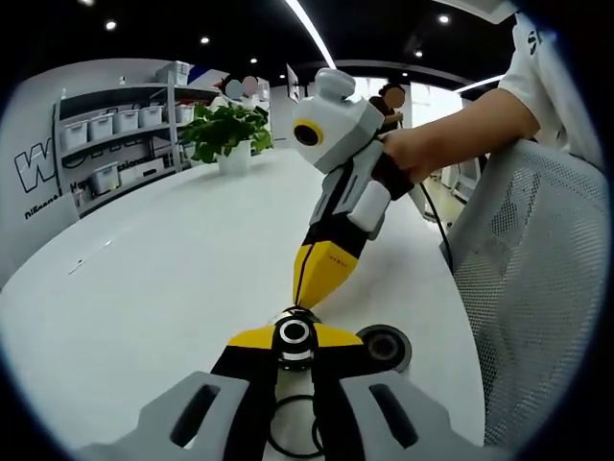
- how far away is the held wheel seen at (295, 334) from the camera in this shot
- 12.3 cm.
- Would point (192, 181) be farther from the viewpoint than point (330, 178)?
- Yep.
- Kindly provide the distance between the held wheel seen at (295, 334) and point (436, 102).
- 637.7 cm.
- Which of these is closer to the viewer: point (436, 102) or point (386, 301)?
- Point (386, 301).
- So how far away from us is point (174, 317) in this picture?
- 15.0 cm.
